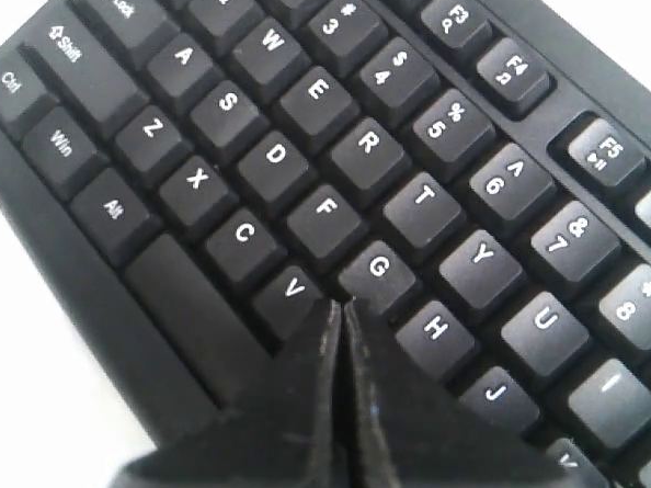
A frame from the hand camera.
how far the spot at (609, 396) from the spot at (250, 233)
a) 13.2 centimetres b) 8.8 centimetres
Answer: b
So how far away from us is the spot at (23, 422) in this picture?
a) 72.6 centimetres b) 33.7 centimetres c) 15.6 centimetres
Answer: c
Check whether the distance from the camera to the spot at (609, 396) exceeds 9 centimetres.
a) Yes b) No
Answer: a
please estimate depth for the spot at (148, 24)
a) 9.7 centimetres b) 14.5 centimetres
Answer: b
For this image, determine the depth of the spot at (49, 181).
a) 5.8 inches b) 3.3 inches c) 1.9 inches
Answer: a
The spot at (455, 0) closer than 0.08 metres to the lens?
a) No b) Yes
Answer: a
